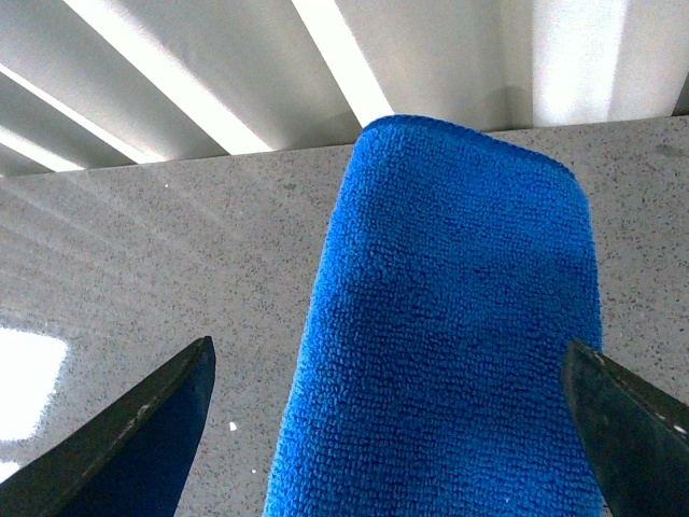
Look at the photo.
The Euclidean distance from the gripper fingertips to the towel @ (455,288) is 42 mm.
